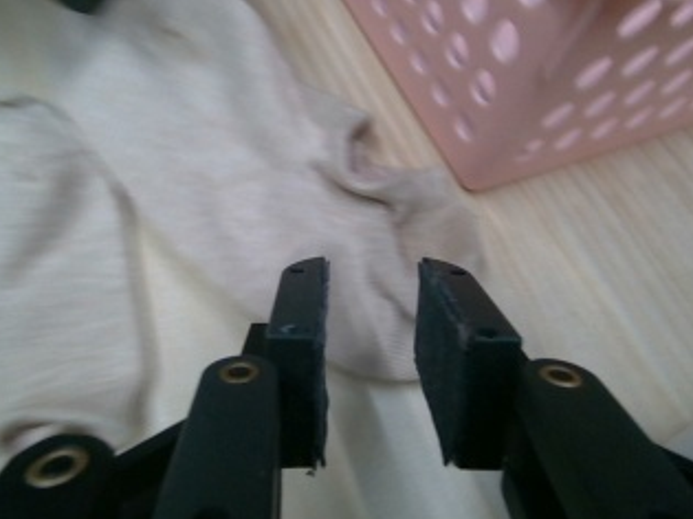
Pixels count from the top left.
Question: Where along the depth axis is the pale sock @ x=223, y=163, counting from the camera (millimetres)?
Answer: 159 millimeters.

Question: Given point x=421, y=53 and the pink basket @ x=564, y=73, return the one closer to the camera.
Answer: The pink basket @ x=564, y=73.

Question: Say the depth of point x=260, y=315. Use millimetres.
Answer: 136 millimeters.

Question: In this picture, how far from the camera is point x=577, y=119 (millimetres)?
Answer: 141 millimeters.

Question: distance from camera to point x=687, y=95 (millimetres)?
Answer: 159 millimeters.

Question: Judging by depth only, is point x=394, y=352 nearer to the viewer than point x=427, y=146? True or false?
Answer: True.

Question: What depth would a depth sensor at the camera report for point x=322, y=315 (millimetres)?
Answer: 81 millimeters.

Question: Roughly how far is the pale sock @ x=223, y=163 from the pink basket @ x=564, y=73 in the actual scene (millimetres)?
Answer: 103 millimeters.

